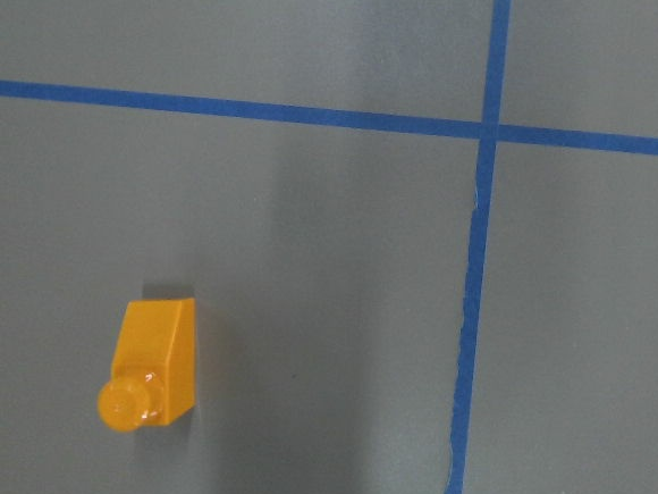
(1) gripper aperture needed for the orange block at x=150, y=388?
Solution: About 0.045 m
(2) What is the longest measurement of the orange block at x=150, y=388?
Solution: About 0.067 m
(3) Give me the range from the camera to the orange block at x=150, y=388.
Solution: About 0.264 m
